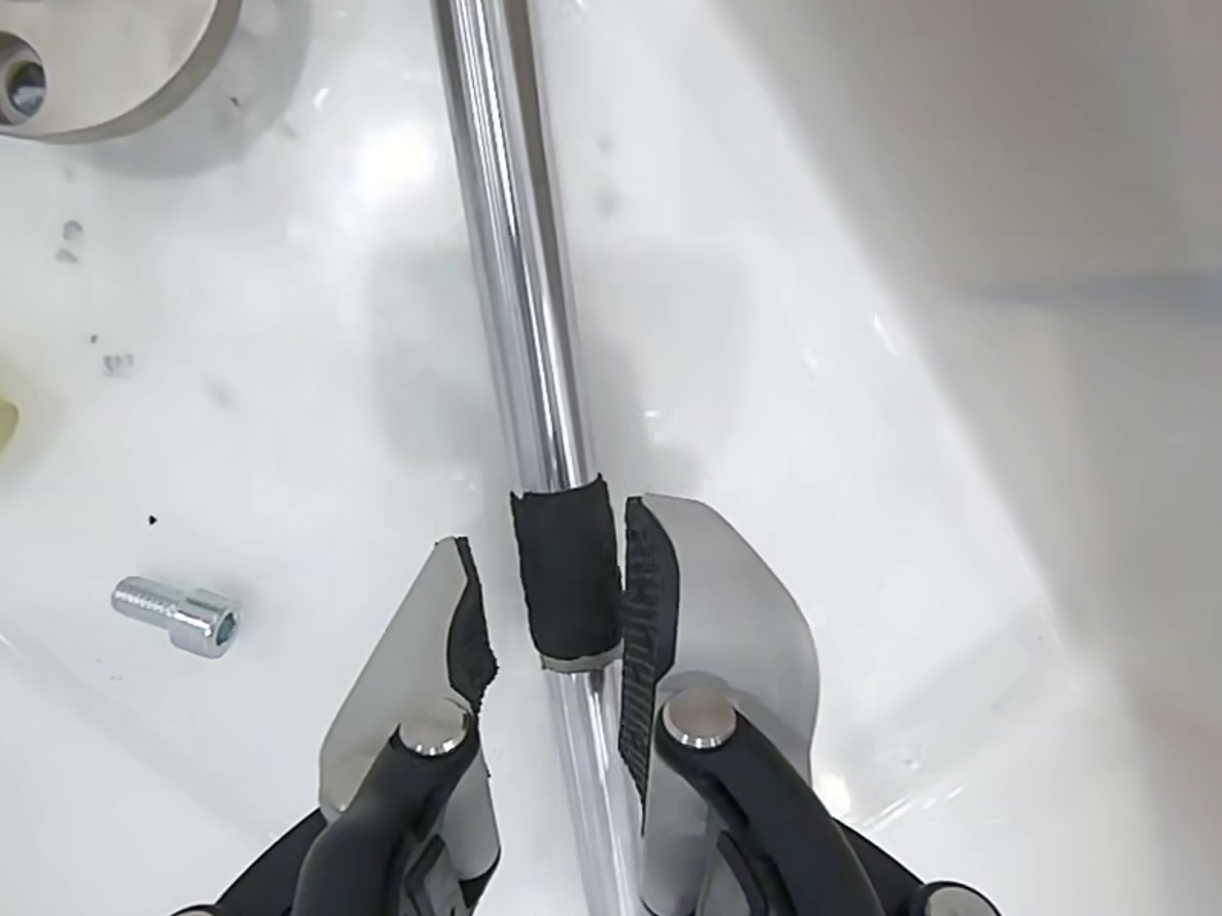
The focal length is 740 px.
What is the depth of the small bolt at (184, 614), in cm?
13.3
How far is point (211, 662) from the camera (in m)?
0.151
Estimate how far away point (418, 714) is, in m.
0.089
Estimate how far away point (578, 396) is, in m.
0.129
